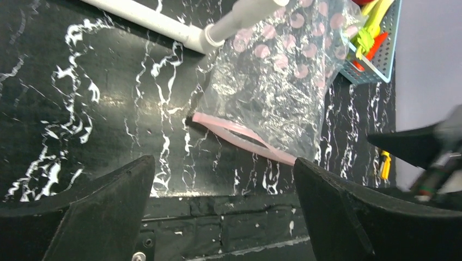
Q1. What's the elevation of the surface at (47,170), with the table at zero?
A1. Its height is 0.0 inches.

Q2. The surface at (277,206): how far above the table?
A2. It's 0.0 inches up.

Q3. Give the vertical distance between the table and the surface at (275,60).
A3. Its height is 1.8 inches.

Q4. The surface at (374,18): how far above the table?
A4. It's 3.2 inches up.

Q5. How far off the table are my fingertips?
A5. The drop is 8.5 inches.

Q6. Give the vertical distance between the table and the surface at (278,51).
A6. It's 1.9 inches up.

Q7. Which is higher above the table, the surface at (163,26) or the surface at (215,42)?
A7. The surface at (215,42) is higher.

